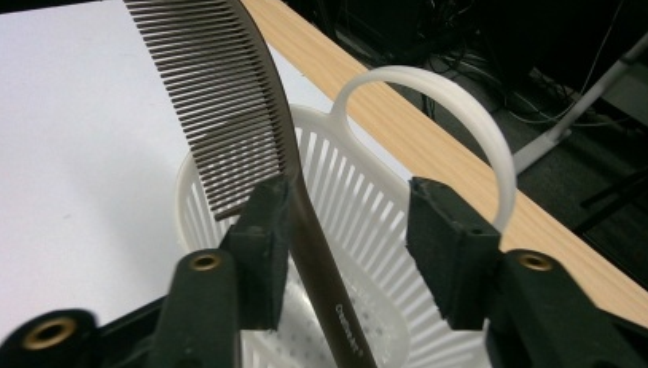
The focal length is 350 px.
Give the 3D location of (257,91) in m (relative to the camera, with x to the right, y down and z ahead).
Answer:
(-0.028, -0.039, 0.147)

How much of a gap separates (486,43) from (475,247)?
6.032 ft

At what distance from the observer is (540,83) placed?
1.637m

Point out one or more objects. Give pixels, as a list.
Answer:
- white slatted plastic basket (359, 257)

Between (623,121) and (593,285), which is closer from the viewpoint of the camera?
(593,285)

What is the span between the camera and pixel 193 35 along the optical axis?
0.430ft

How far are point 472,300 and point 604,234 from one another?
1435 mm

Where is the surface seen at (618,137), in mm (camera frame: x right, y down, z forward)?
(1311, -206, 1540)

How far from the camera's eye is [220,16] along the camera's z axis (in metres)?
0.136

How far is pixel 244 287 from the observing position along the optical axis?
69 millimetres

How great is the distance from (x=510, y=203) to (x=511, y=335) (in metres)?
0.066

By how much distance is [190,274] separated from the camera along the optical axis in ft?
0.205

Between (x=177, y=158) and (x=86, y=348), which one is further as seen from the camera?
(x=177, y=158)

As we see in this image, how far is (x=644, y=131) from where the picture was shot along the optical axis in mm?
1416

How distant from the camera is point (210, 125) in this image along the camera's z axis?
0.439 ft

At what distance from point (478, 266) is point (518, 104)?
1744 millimetres

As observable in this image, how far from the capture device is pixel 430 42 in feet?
5.022

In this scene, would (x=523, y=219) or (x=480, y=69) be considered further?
(x=480, y=69)
